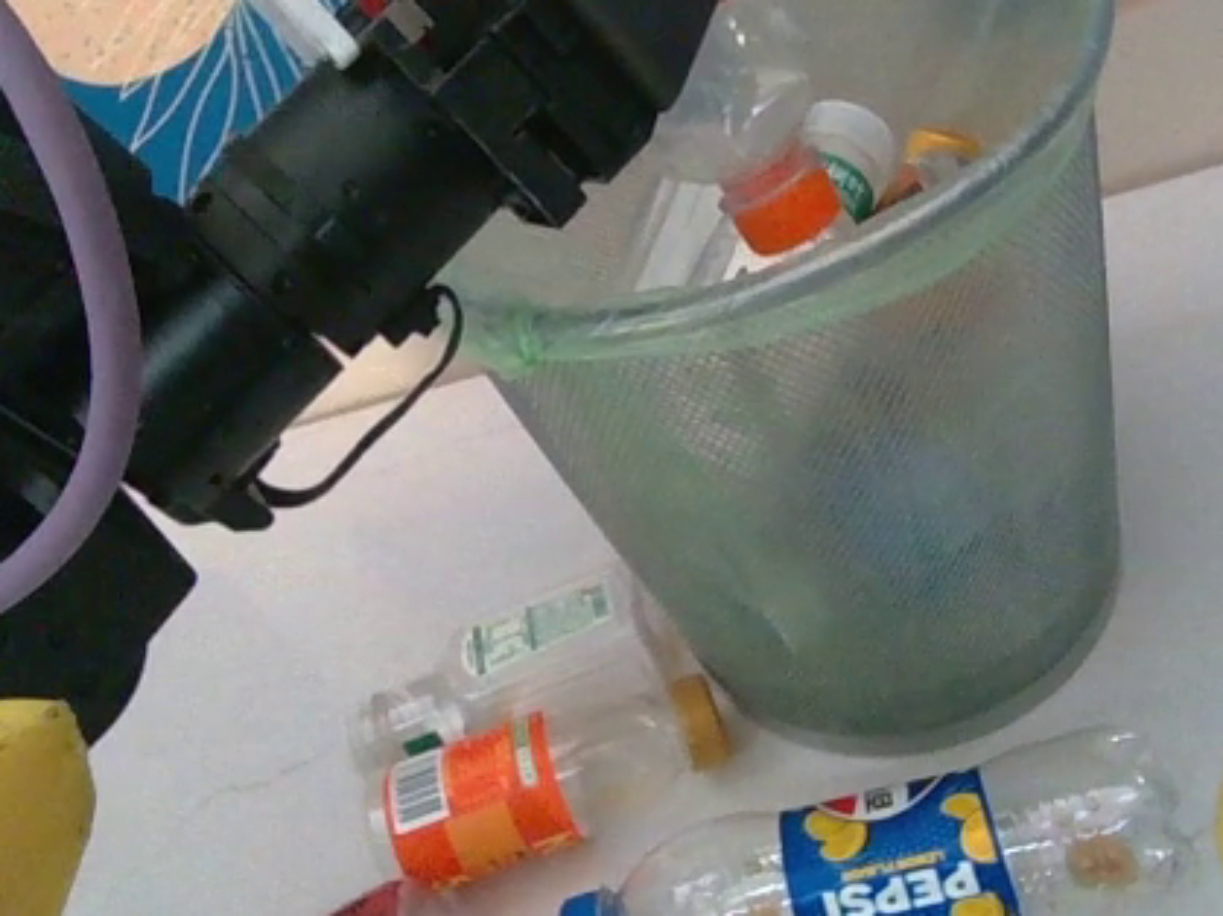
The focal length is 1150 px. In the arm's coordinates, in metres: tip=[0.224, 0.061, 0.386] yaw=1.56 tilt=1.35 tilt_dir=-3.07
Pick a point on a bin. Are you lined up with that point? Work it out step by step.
Bin: pixel (967, 383)
Going straight down, the gripper lands: below the picture
Offset right in the picture ~ 0.040 m
Offset up in the picture ~ 0.213 m
Picture right, in the arm's axes = (cos(yaw), sin(yaw)) = (cos(1.56), sin(1.56)) = (0.011, 1.000)
Picture up, in the arm's axes = (-sin(yaw), cos(yaw)) = (-1.000, 0.011)
Move = offset right * picture right + offset up * picture up = 0.040 * (0.011, 1.000) + 0.213 * (-1.000, 0.011) = (-0.213, 0.042) m
Goal = tip + move = (0.224, 0.061) + (-0.213, 0.042) = (0.011, 0.103) m
Distance to move = sqrt((-0.213)**2 + 0.042**2) = 0.217 m
Lined up (within 0.02 m)? 0.217 >= 0.02, so no
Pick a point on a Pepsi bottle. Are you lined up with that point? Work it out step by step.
Pepsi bottle: pixel (880, 882)
Going straight down, the gripper lands: below the picture
Offset right in the picture ~ -0.032 m
Offset up in the picture ~ 0.138 m
Picture right, in the arm's axes = (cos(yaw), sin(yaw)) = (cos(1.56), sin(1.56)) = (0.011, 1.000)
Picture up, in the arm's axes = (-sin(yaw), cos(yaw)) = (-1.000, 0.011)
Move = offset right * picture right + offset up * picture up = -0.032 * (0.011, 1.000) + 0.138 * (-1.000, 0.011) = (-0.138, -0.030) m
Goal = tip + move = (0.224, 0.061) + (-0.138, -0.030) = (0.086, 0.031) m
Distance to move = sqrt((-0.138)**2 + (-0.030)**2) = 0.141 m
Lined up (within 0.02 m)? 0.141 >= 0.02, so no
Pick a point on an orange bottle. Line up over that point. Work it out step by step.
Orange bottle: pixel (483, 792)
Going straight down, the gripper lands: below the picture
Offset right in the picture ~ -0.193 m
Offset up in the picture ~ 0.201 m
Picture right, in the arm's axes = (cos(yaw), sin(yaw)) = (cos(1.56), sin(1.56)) = (0.011, 1.000)
Picture up, in the arm's axes = (-sin(yaw), cos(yaw)) = (-1.000, 0.011)
Move = offset right * picture right + offset up * picture up = -0.193 * (0.011, 1.000) + 0.201 * (-1.000, 0.011) = (-0.203, -0.191) m
Goal = tip + move = (0.224, 0.061) + (-0.203, -0.191) = (0.021, -0.130) m
Distance to move = sqrt((-0.203)**2 + (-0.191)**2) = 0.279 m
Lined up to begin with (within 0.02 m)? 0.279 >= 0.02, so no
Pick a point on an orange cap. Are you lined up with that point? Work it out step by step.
Orange cap: pixel (786, 199)
Going straight down, the gripper lands: below the picture
Offset right in the picture ~ 0.002 m
Offset up in the picture ~ 0.252 m
Picture right, in the arm's axes = (cos(yaw), sin(yaw)) = (cos(1.56), sin(1.56)) = (0.011, 1.000)
Picture up, in the arm's axes = (-sin(yaw), cos(yaw)) = (-1.000, 0.011)
Move = offset right * picture right + offset up * picture up = 0.002 * (0.011, 1.000) + 0.252 * (-1.000, 0.011) = (-0.252, 0.005) m
Goal = tip + move = (0.224, 0.061) + (-0.252, 0.005) = (-0.028, 0.066) m
Distance to move = sqrt((-0.252)**2 + 0.005**2) = 0.252 m
Lined up (within 0.02 m)? 0.252 >= 0.02, so no
